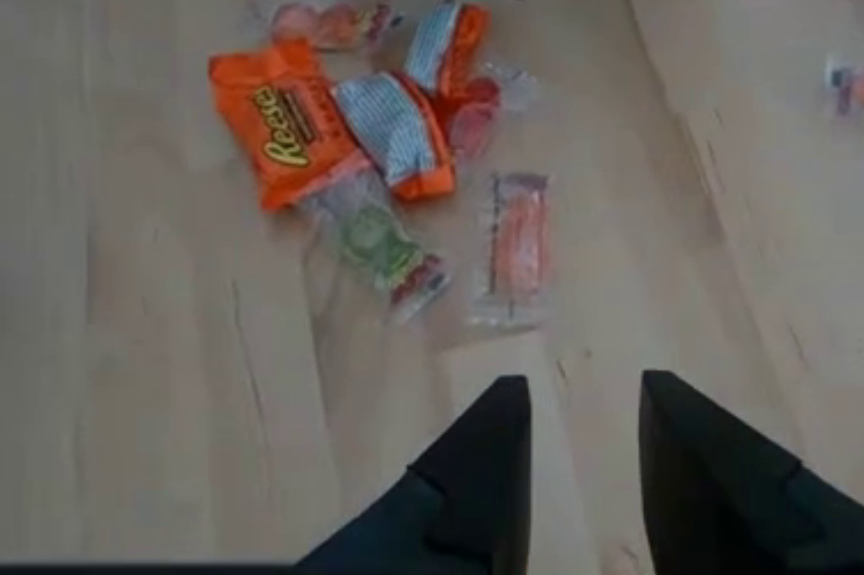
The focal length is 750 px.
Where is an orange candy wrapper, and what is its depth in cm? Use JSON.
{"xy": [274, 97], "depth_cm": 34.5}
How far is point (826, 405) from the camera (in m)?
0.306
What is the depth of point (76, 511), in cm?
28.4
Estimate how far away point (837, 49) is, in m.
0.382
